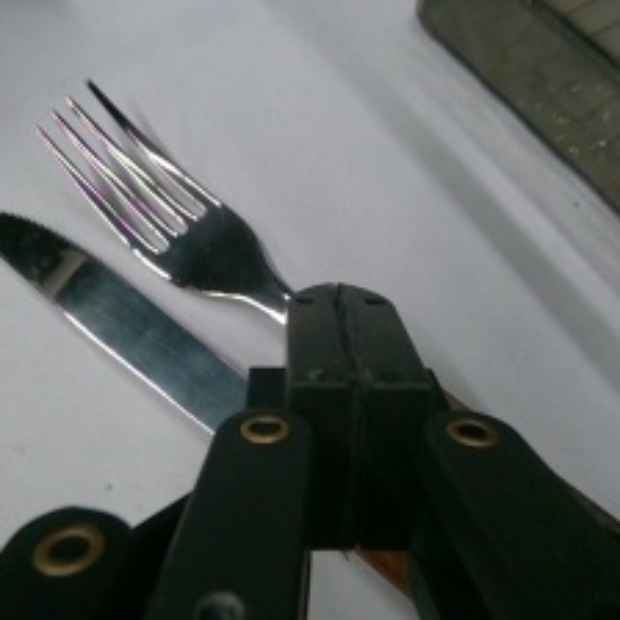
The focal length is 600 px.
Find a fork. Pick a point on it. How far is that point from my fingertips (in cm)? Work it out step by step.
Where the fingertips would meet: pixel (320, 334), depth ~ 11.2 cm
Fork: pixel (178, 225), depth ~ 15.0 cm
Forward = object depth - fingertip depth = 15.0 - 11.2 = 3.8 cm
Right of the fingertips ~ -3.2 cm
Down from the fingertips ~ -2.4 cm
Straight-line distance = sqrt(forward**2 + right**2 + down**2) = sqrt(3.8**2 + (-3.2)**2 + (-2.4)**2) = 5.5 cm
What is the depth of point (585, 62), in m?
0.13
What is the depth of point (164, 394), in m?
0.13
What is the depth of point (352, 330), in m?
0.09
